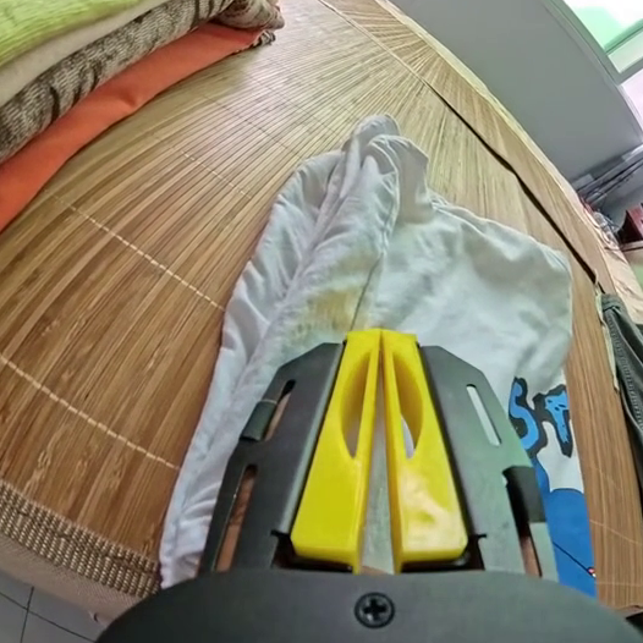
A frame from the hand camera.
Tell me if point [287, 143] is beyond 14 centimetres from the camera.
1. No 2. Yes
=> 2
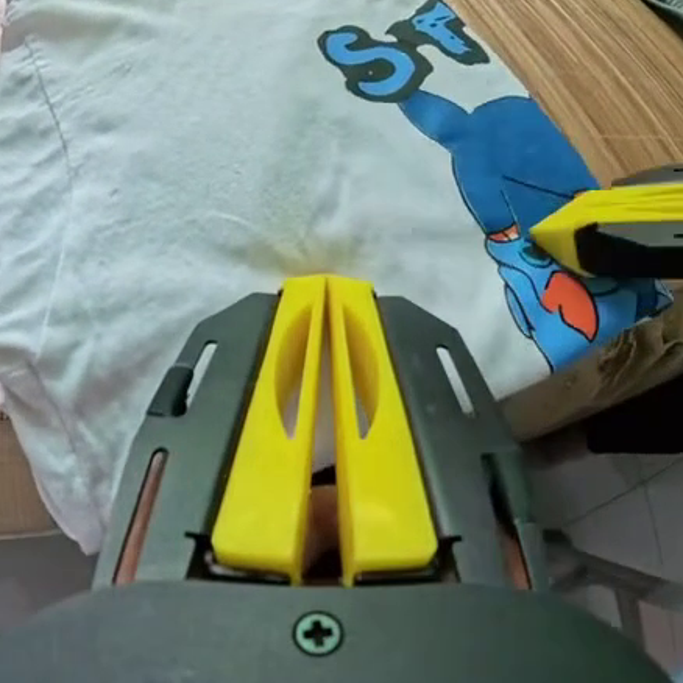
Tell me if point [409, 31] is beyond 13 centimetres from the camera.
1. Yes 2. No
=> 1
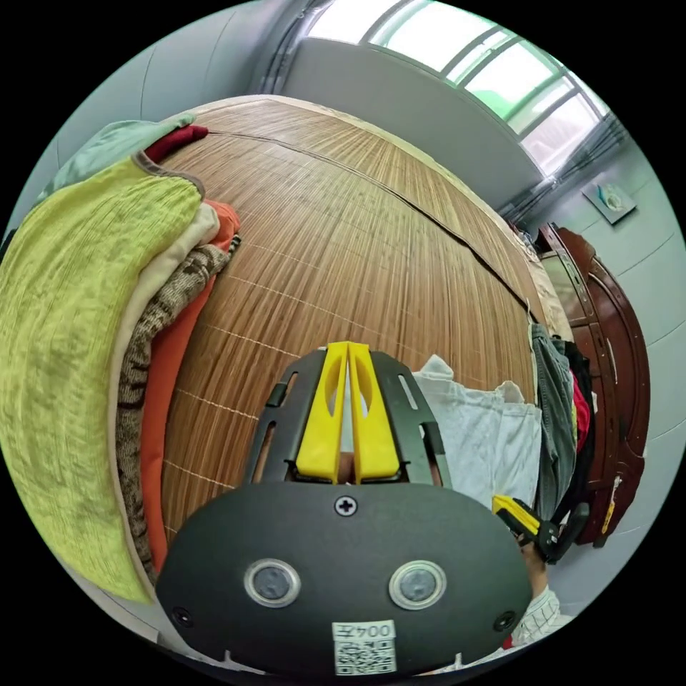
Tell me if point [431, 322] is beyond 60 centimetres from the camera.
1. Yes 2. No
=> 2
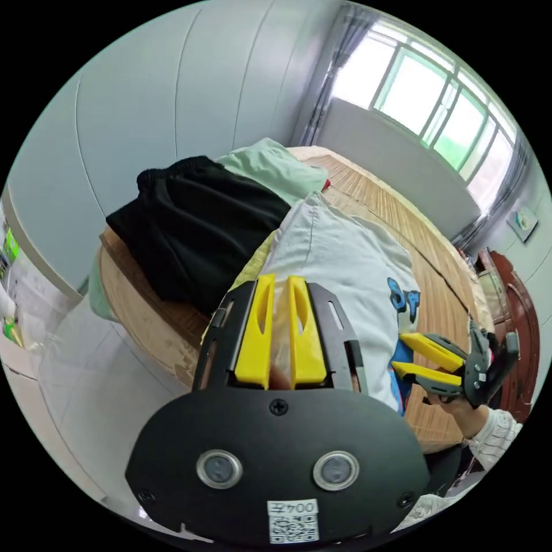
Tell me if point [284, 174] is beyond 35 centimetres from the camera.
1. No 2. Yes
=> 2
